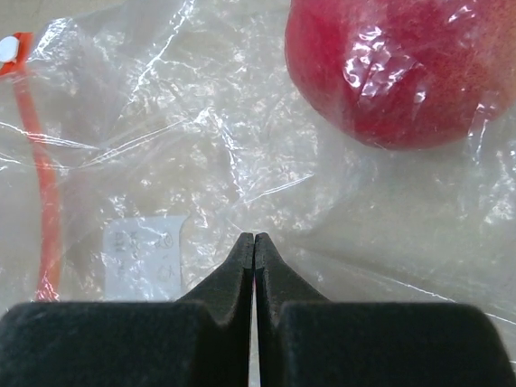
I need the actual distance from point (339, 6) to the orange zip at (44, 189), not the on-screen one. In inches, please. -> about 8.7 inches
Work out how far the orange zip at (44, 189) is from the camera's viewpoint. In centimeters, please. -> about 23.6 centimeters
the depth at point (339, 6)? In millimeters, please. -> about 95 millimeters
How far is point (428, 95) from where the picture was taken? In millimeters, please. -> about 93 millimeters
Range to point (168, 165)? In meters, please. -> about 0.197 meters
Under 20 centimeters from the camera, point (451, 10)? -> yes
